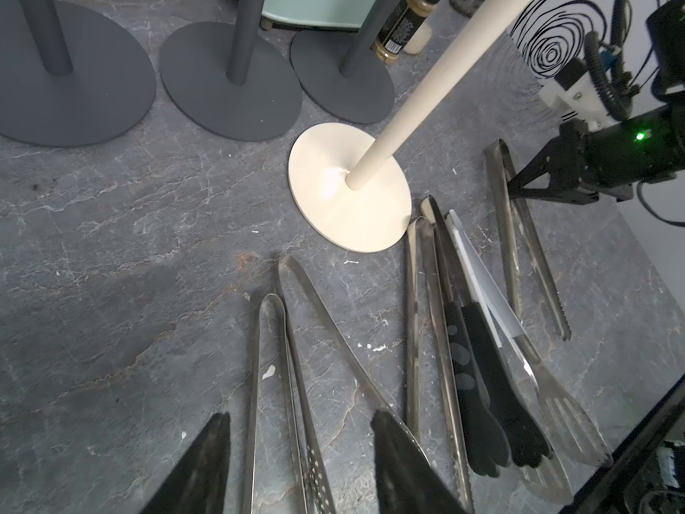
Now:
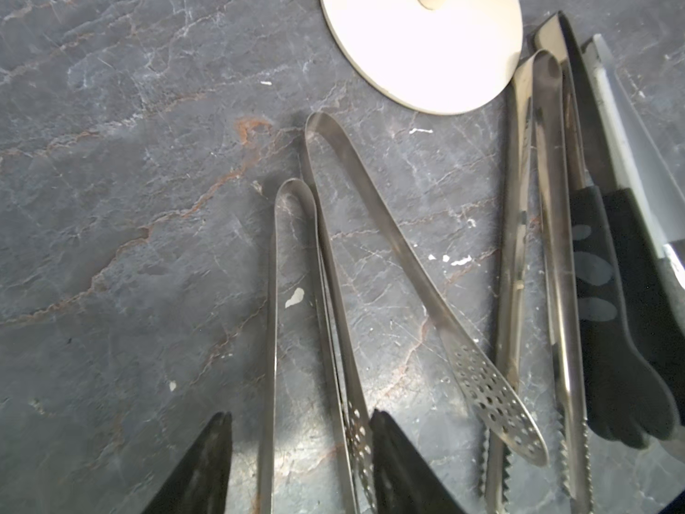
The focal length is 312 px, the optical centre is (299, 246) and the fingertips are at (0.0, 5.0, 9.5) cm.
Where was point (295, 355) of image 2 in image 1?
[268, 414]
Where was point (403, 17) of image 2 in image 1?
[339, 195]
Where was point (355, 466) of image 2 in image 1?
[311, 494]
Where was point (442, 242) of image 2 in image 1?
[366, 335]
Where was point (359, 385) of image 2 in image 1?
[314, 432]
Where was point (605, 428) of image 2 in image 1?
[478, 467]
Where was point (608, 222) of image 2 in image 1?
[465, 324]
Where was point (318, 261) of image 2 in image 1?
[286, 346]
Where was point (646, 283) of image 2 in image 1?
[491, 363]
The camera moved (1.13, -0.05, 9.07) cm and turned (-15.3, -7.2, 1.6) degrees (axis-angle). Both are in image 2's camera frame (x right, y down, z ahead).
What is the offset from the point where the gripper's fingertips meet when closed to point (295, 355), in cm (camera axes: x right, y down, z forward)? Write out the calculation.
Match in image 1: (268, 414)
Lens distortion: small, but non-square pixels can throw off triangulation
Depth by eye ≈ 14.8 cm
Right of the camera ≈ -0.2 cm
Down from the camera ≈ 4.9 cm
Offset = (right, down, depth) − fingertips = (-0.2, 4.9, 14.8) − (0.0, 5.0, 9.5) = (-0.2, -0.1, 5.3) cm
Would the fingertips close on that exact spot? no
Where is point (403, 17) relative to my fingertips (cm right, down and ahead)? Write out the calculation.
Match in image 1: (339, 195)
Lens distortion: small, but non-square pixels can throw off triangulation
Depth by eye ≈ 18.5 cm
Right of the camera ≈ 6.2 cm
Down from the camera ≈ -12.8 cm
Offset = (right, down, depth) − fingertips = (6.2, -12.8, 18.5) − (0.0, 5.0, 9.5) = (6.2, -17.8, 9.0) cm
Would the fingertips close on that exact spot? no
